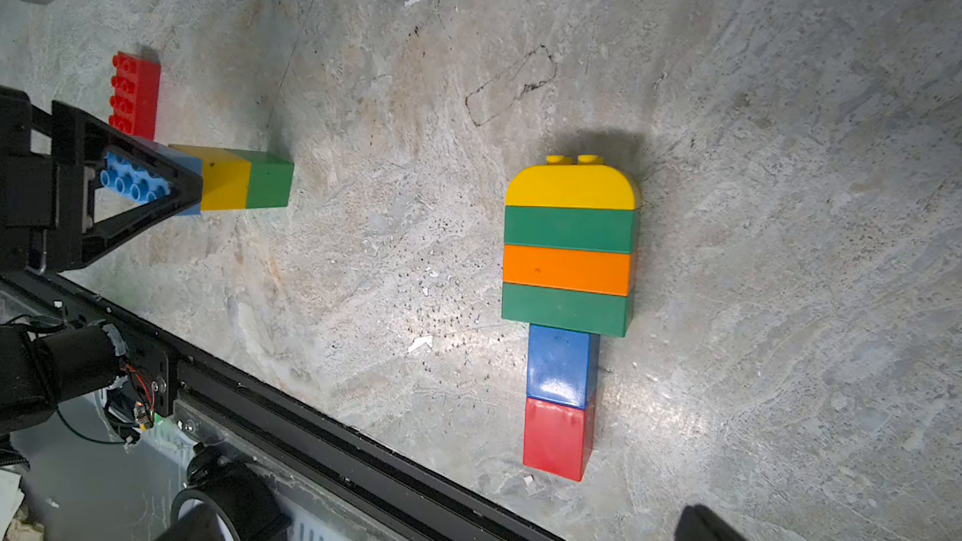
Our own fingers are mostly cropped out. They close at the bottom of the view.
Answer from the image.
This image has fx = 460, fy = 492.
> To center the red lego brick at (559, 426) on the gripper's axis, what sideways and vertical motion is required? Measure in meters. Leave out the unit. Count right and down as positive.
[+0.06, +0.09]
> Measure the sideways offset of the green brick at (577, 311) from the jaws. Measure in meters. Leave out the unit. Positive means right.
+0.07
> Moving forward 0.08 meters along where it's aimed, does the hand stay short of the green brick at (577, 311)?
Yes
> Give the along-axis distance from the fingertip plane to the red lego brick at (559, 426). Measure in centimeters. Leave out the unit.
12
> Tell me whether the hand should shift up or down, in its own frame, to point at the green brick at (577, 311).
down
